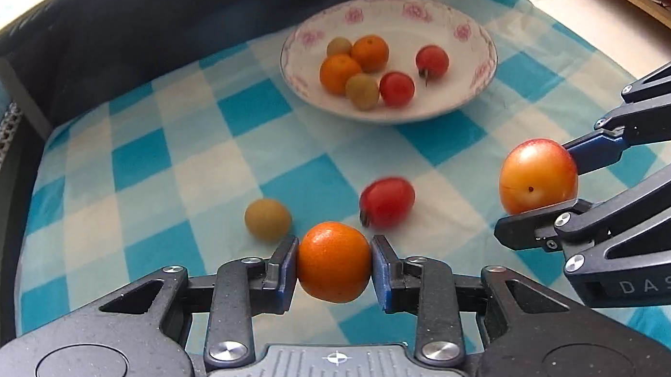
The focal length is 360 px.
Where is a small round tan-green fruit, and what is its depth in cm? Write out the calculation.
Location: (268, 219)
Edges: (250, 234), (285, 205)
Span in the image = √((285 - 250)² + (234 - 205)²) = 45 px
Physical span ≈ 2.7 cm
Distance from the camera = focal length × physical span / span in the image = 360 × 2.7 / 45 = 21.6 cm
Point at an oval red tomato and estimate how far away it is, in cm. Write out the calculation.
Location: (387, 201)
Edges: (359, 203), (414, 203)
Span in the image = 414 - 359 = 55 px
Physical span ≈ 3.3 cm
Distance from the camera = focal length × physical span / span in the image = 360 × 3.3 / 55 = 21.6 cm
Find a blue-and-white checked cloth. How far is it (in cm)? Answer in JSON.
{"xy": [155, 168], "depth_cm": 26.3}
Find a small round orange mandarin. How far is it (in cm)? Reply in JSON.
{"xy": [334, 261], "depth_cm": 12.7}
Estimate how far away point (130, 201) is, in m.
0.243
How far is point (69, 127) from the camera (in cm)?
31.2
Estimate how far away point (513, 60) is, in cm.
30.0
